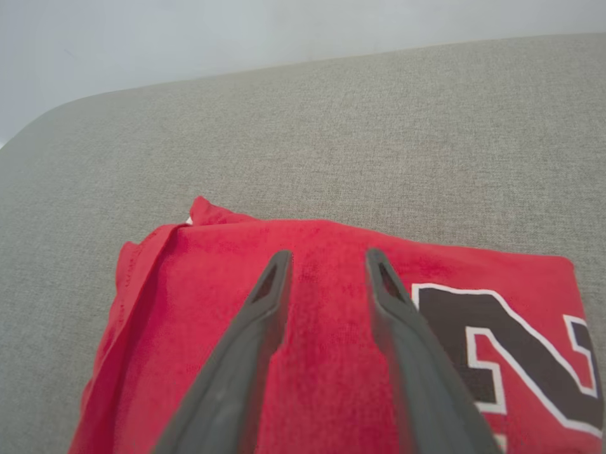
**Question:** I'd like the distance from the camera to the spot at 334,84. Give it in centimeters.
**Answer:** 29.7 centimeters from the camera.

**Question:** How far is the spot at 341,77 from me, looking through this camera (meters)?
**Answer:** It's roughly 0.302 meters from the lens.

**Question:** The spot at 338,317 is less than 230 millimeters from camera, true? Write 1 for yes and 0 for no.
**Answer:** 1

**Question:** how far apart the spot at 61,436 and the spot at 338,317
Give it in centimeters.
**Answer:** The distance is about 18.5 centimeters.

